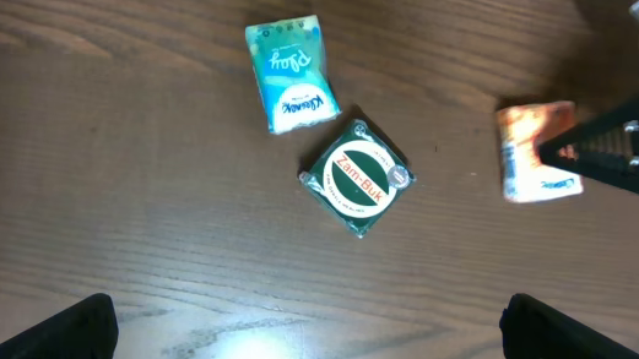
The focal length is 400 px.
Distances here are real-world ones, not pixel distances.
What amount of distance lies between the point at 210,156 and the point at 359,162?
4.41 inches

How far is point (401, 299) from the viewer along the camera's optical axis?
0.322 meters

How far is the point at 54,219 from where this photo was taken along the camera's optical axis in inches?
11.10

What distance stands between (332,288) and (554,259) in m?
0.193

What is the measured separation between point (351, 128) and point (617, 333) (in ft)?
0.984

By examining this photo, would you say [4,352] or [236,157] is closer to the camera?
[4,352]

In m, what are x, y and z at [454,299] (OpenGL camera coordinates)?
(0.110, -0.099, -0.329)

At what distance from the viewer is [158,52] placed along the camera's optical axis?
29.2cm

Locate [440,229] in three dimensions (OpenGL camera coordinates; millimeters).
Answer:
(98, -41, -327)

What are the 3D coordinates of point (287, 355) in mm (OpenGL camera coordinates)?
(-25, -137, -309)

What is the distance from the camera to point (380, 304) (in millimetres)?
320

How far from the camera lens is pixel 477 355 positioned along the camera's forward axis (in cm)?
33.3

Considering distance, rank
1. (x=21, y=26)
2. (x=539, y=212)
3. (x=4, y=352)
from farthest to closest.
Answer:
(x=539, y=212) → (x=21, y=26) → (x=4, y=352)

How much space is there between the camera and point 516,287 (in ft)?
1.107

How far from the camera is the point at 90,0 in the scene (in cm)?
28.4

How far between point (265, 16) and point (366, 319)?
0.249 meters

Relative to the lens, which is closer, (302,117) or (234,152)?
(302,117)

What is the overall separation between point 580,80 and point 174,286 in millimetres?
374

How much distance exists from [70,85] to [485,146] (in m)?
0.324

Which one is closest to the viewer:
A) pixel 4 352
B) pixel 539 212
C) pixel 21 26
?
pixel 4 352

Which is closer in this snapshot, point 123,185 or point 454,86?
point 123,185

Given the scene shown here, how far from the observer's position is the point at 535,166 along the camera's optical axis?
12.50 inches

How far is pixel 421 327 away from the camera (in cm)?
32.5
